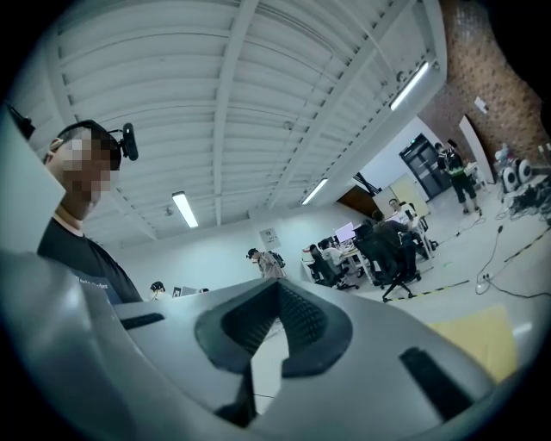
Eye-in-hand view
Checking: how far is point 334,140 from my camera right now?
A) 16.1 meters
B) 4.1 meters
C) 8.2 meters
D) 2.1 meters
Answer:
D
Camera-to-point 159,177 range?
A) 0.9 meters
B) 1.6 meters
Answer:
B
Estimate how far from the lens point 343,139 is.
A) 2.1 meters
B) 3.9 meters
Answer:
A
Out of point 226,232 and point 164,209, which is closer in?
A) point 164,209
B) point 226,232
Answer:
A
